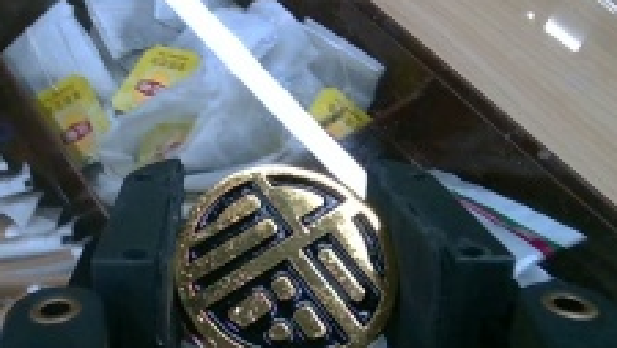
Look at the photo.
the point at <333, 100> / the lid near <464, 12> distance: 137 millimeters
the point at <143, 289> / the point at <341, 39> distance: 186 millimeters
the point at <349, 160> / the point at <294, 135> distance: 22 millimeters
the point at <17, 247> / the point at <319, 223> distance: 117 millimeters
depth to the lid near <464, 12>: 337 millimeters
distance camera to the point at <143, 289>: 69 millimeters
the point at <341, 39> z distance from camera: 240 millimeters
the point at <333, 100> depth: 238 millimeters
